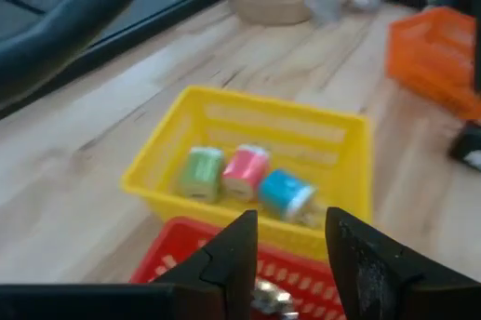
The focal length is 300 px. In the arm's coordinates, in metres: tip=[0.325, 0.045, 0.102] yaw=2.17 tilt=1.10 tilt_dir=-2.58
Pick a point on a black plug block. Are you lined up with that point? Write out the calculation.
Black plug block: pixel (479, 145)
Where the gripper would land if it went straight down: (279, 294)
Gap right in the picture ≈ 0.185 m
Gap up in the picture ≈ 0.138 m
Picture right, in the arm's axes = (cos(yaw), sin(yaw)) = (cos(2.17), sin(2.17)) = (-0.564, 0.826)
Picture up, in the arm's axes = (-sin(yaw), cos(yaw)) = (-0.826, -0.564)
Move = gap right × picture right + gap up × picture up = 0.185 × (-0.564, 0.826) + 0.138 × (-0.826, -0.564) = (-0.218, 0.075) m
New position = tip + move = (0.325, 0.045) + (-0.218, 0.075) = (0.107, 0.120) m
Distance to move = √((-0.218)² + 0.075²) = 0.231 m
Lined up (within 0.02 m)? 0.231 ≥ 0.02, so no
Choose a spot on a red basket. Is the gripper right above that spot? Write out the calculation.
Red basket: pixel (300, 274)
Where the gripper would land if it went straight down: (279, 294)
Gap right in the picture ≈ 0.011 m
Gap up in the picture ≈ 0.008 m
Picture right, in the arm's axes = (cos(yaw), sin(yaw)) = (cos(2.17), sin(2.17)) = (-0.564, 0.826)
Picture up, in the arm's axes = (-sin(yaw), cos(yaw)) = (-0.826, -0.564)
Move = gap right × picture right + gap up × picture up = 0.011 × (-0.564, 0.826) + 0.008 × (-0.826, -0.564) = (-0.013, 0.005) m
New position = tip + move = (0.325, 0.045) + (-0.013, 0.005) = (0.312, 0.050) m
Distance to move = √((-0.013)² + 0.005²) = 0.014 m
Lined up (within 0.02 m)? 0.014 < 0.02, so yes
